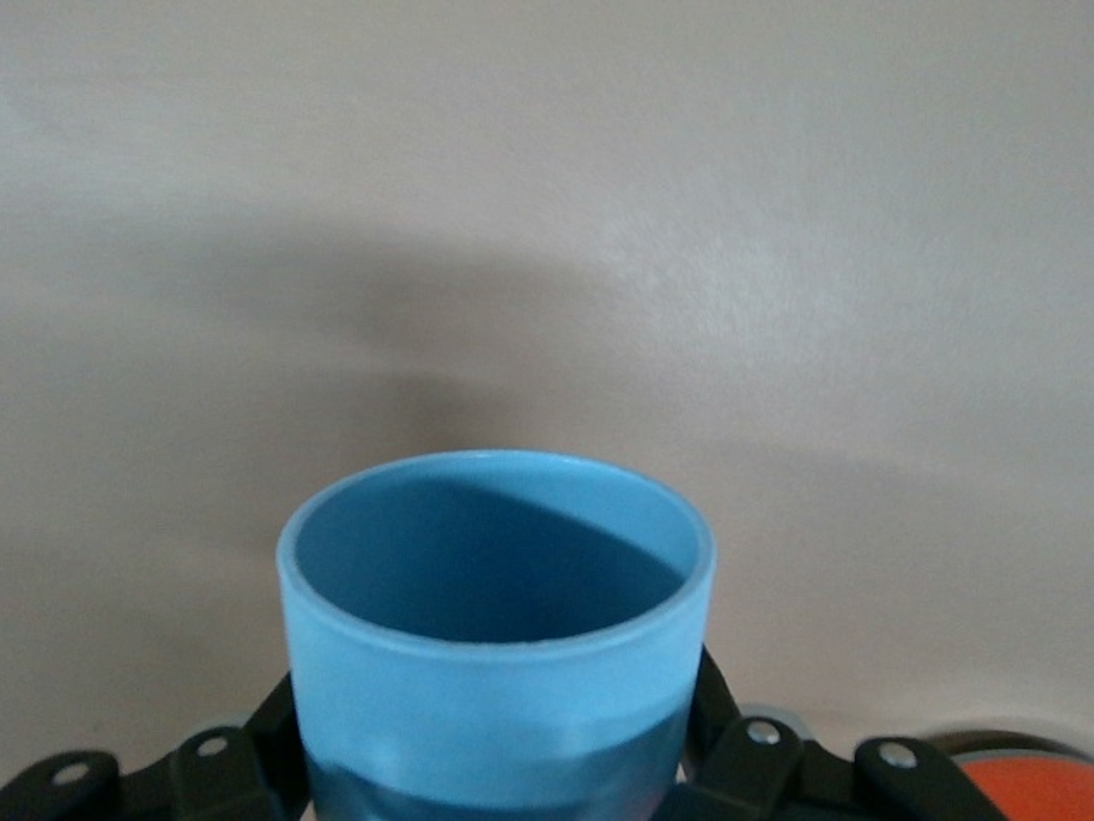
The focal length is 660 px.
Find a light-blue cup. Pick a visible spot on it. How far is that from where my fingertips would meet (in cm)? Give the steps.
Where the fingertips would meet: pixel (507, 654), depth: about 16.4 cm
Light-blue cup: pixel (496, 608), depth: about 17.1 cm
Ahead = object depth - fingertip depth = 17.1 - 16.4 = 0.7 cm
Right of the fingertips: about -0.3 cm
Down from the fingertips: about -0.9 cm
Straight-line distance = sqrt(ahead^2 + right^2 + down^2) = sqrt(0.7^2 + (-0.3)^2 + (-0.9)^2) = 1.2 cm
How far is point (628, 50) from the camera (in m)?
0.240
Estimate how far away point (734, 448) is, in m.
0.269
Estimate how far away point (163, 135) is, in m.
0.252
